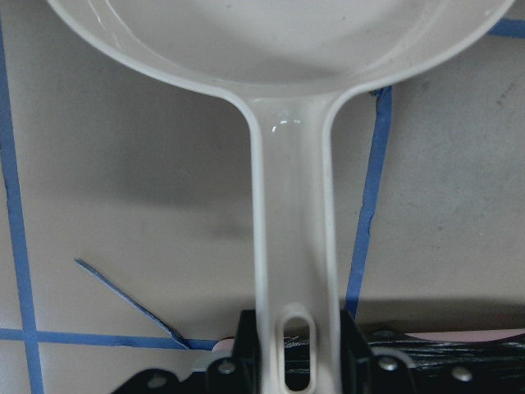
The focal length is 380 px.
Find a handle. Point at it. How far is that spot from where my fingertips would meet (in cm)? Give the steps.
Where the fingertips would meet: at (294, 334), depth ≈ 16.0 cm
Handle: at (296, 267), depth ≈ 15.0 cm
Forward = object depth − fingertip depth = 15.0 − 16.0 = -1.0 cm
Right of the fingertips ≈ 0.0 cm
Down from the fingertips ≈ -3.0 cm
Straight-line distance = √(forward² + right² + down²) = √((-1.0)² + 0.0² + (-3.0)²) = 3.2 cm
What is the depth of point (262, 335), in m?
0.144
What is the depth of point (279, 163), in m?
0.153
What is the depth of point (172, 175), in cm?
24.8
